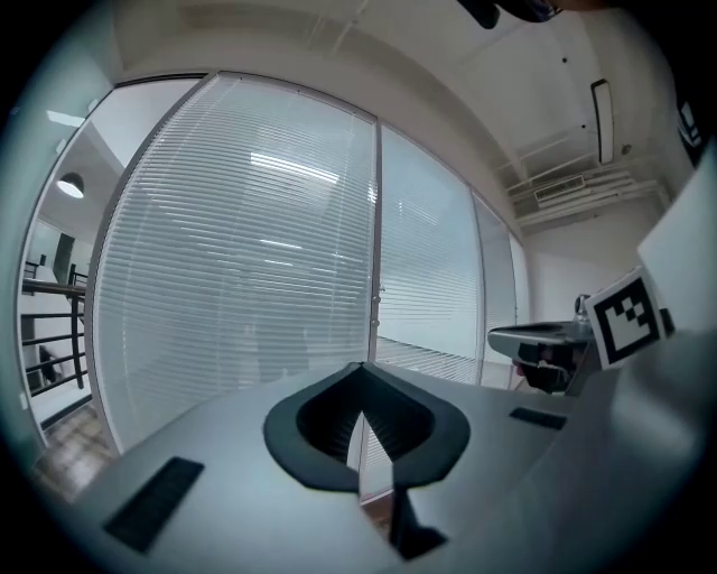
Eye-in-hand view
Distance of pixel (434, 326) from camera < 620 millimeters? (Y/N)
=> N
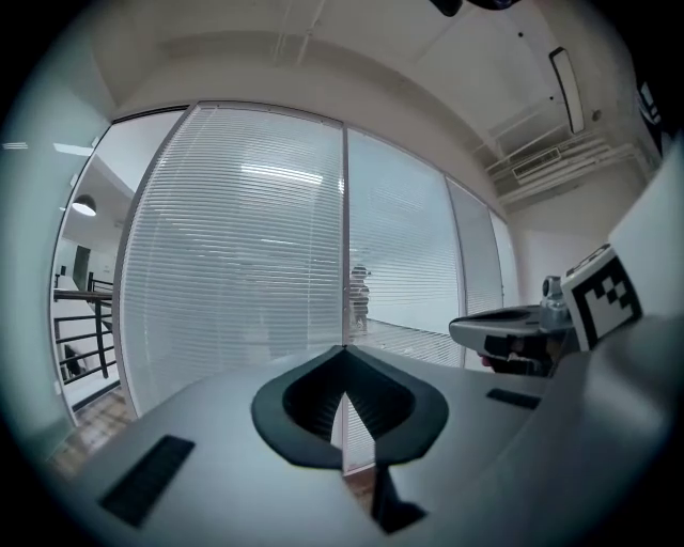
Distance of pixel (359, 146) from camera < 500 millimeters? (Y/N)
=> N
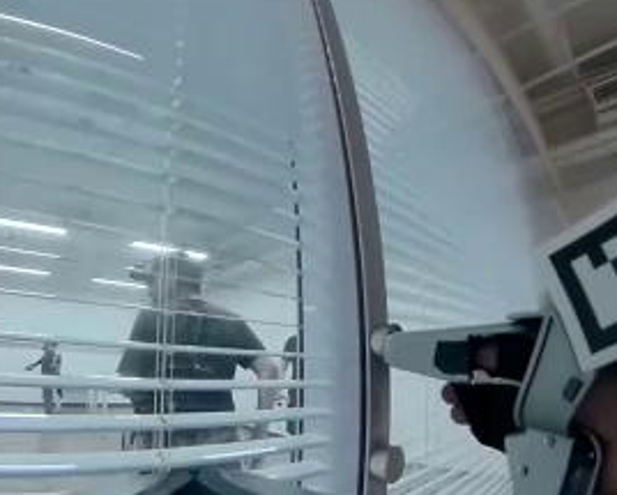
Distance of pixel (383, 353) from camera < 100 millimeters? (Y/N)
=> N
